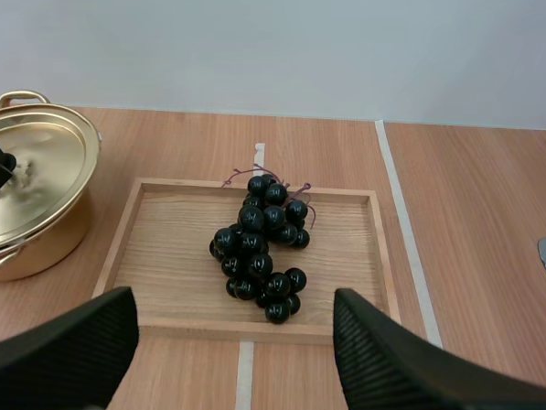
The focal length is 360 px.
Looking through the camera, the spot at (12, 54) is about 43.1 centimeters away.
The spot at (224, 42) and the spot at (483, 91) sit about 33.2 centimeters from each other.
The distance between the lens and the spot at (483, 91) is 45.1 centimeters.
